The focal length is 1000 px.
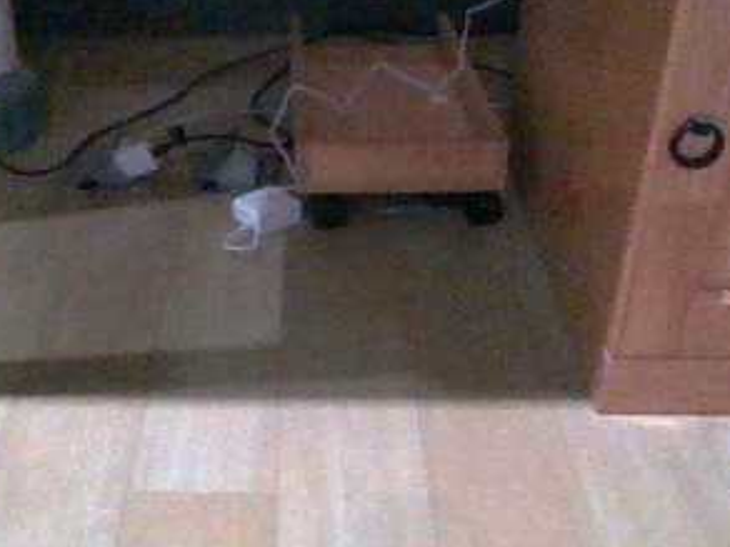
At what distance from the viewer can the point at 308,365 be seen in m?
0.98

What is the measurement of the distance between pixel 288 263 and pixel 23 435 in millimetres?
366

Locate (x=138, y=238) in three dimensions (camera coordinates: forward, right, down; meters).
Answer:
(1.162, -0.268, -0.042)

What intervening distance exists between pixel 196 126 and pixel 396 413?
26.01 inches

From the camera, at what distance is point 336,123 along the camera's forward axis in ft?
4.17

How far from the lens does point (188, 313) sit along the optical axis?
3.430 feet

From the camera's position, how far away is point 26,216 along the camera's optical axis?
118.9 centimetres

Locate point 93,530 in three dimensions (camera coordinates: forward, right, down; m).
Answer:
(0.801, -0.221, 0.209)

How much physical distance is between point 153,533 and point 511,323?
435 millimetres

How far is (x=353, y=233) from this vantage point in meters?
1.19

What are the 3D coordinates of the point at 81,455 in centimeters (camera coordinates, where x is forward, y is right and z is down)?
(86.9, -25.1, 16.1)

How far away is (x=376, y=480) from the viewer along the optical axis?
2.827 ft

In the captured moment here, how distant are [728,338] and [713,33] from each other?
292 millimetres

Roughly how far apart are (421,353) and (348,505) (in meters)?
0.21

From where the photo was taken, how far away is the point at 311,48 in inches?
57.97

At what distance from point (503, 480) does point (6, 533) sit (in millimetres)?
416

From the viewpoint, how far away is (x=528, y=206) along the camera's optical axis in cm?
118.3

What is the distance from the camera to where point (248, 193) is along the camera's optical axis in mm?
1228
